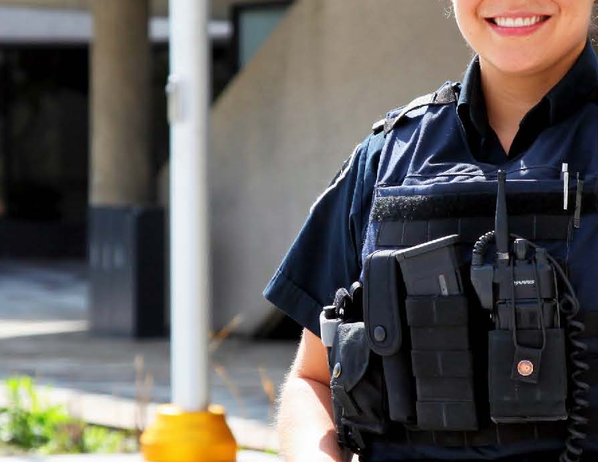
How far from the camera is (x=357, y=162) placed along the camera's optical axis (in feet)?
9.36

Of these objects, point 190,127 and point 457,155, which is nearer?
point 457,155

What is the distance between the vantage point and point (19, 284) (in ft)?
74.4

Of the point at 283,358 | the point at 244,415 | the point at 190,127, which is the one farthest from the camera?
the point at 283,358

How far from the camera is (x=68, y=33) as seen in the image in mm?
24994

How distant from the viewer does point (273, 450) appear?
8.68 meters

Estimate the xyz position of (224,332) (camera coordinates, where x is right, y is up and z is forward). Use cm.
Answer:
(-31, -43, 868)

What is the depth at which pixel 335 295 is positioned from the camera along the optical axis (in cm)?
278

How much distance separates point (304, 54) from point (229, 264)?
1705 mm

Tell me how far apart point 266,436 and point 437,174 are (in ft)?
21.7

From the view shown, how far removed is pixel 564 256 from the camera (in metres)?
2.58

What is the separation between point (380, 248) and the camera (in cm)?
268

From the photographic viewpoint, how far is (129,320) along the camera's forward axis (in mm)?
15487

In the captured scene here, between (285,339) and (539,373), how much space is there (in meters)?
12.9

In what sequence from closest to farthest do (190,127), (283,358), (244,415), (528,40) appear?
(528,40) → (190,127) → (244,415) → (283,358)

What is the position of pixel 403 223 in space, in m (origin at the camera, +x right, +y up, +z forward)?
(0.13, 0.01, 2.66)

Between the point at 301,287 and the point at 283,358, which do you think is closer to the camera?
the point at 301,287

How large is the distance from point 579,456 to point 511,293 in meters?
0.23

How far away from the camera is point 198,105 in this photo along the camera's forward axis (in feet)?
25.5

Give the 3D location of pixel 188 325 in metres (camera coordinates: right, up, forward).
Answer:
(-0.41, -0.35, 7.72)

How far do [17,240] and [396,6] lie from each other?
1395cm

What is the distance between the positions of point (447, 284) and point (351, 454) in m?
0.33

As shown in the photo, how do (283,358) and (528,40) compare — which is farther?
(283,358)
